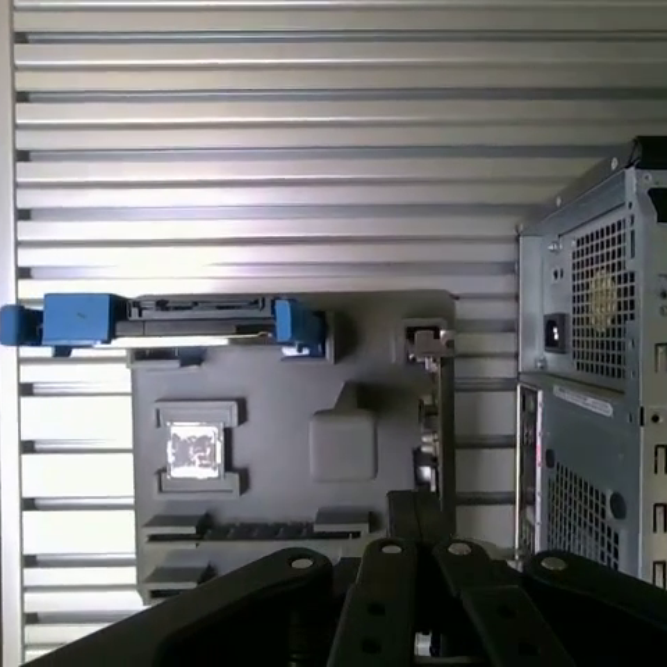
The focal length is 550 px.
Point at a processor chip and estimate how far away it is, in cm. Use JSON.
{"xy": [193, 443], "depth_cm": 35.4}
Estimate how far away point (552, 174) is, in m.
0.37
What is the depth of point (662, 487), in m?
0.20
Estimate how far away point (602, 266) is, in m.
0.27
